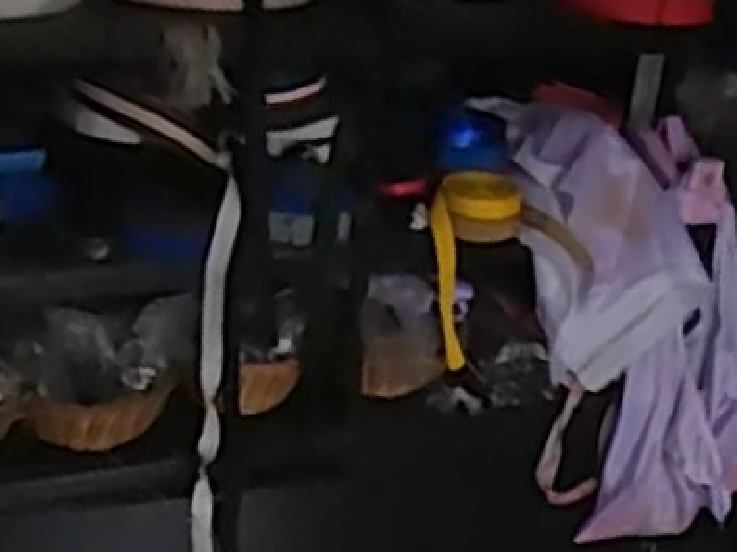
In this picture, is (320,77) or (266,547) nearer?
(320,77)

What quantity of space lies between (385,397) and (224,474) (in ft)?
0.749

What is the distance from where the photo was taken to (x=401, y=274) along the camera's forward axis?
1.552 m

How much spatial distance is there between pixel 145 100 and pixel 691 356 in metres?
0.799

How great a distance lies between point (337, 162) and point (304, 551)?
0.520 m

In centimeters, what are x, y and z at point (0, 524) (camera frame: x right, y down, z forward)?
(-44.6, 30.4, 155.4)

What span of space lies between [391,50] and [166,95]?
0.267m

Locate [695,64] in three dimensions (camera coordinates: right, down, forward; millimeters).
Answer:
(459, -297, 1742)

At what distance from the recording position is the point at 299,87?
1411 mm

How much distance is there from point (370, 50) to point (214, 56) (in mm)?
202

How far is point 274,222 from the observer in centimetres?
146.2

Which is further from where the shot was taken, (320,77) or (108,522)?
(108,522)

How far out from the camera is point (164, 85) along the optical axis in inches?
54.49

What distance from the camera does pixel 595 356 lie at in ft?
5.376

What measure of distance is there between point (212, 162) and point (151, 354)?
248 mm

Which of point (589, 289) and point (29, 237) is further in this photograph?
point (589, 289)

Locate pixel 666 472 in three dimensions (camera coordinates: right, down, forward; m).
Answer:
(0.414, 0.272, 1.694)

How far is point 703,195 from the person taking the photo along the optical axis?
1.627 metres

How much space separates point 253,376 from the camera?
152.7 cm

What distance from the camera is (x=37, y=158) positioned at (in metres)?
1.355

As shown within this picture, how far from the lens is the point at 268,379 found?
1.539 m
